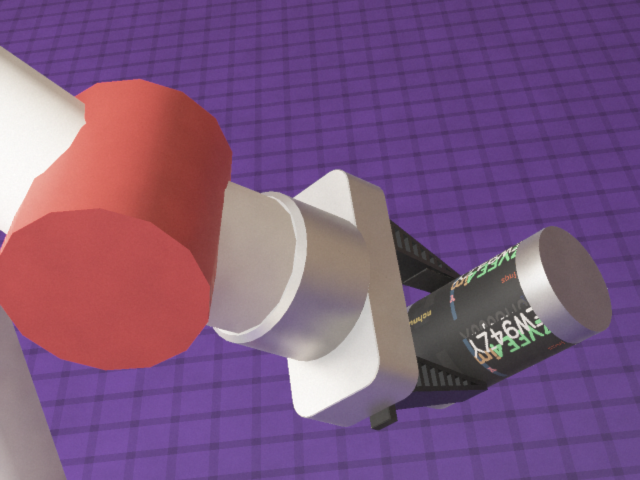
Question: Guess how far the spot at (x=601, y=304) is from the lens.
Answer: 22.9 in or so.

Question: Hey, which is nearer the camera, the spot at (x=142, y=62) or the bottle at (x=513, y=309)?
Answer: Closer: the bottle at (x=513, y=309)

Question: The spot at (x=311, y=189) is how far from the camera?
Answer: The spot at (x=311, y=189) sits about 22.7 in away.

Question: How far away from the viewer does the spot at (x=297, y=402) sit?
Answer: Looks like 21.2 in.

Question: Need depth of the spot at (x=413, y=399) from the camera.
Answer: It's about 21.9 in away.

Question: Length of the straight line joining the spot at (x=601, y=304) and the bottle at (x=513, y=309)?
Answer: Close to 2.0 in.

